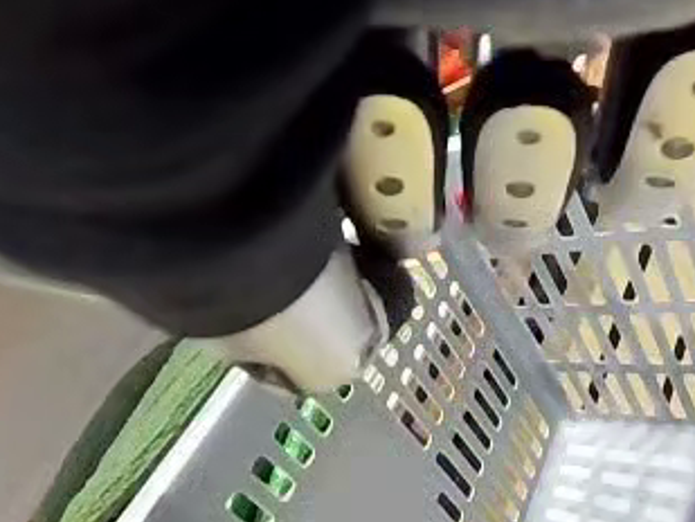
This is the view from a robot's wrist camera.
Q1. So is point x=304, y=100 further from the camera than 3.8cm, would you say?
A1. Yes

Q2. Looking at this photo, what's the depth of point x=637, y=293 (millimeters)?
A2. 301mm from the camera.

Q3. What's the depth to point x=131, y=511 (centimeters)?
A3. Roughly 19.7cm from the viewpoint.

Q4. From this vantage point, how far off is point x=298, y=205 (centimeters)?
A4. 7.7cm or so.

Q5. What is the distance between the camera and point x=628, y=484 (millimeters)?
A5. About 325mm.

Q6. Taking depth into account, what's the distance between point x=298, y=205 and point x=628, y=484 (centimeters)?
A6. approx 31.0cm

